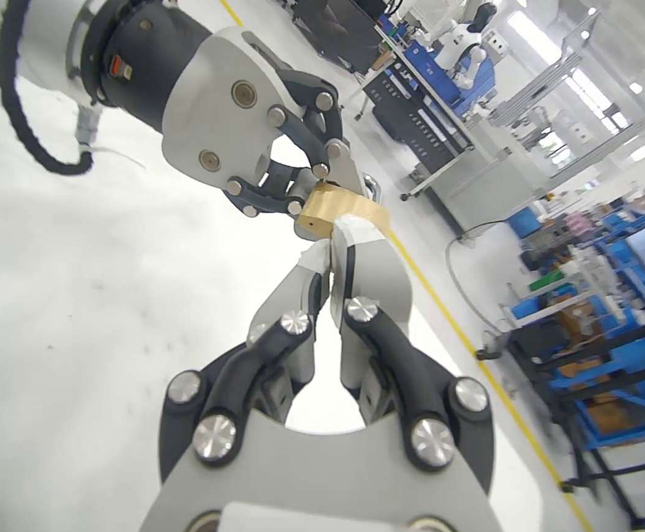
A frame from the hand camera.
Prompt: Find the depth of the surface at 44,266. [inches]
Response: Approximately 8.3 inches.

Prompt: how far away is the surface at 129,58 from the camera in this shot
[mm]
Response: About 137 millimeters from the camera.

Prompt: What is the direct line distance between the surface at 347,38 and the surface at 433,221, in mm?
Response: About 2641 millimeters.

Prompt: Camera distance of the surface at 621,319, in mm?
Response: Depth: 2049 millimeters.

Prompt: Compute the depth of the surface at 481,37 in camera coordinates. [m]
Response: 2.824 meters from the camera.

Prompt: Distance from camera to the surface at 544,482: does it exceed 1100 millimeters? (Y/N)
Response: Y.

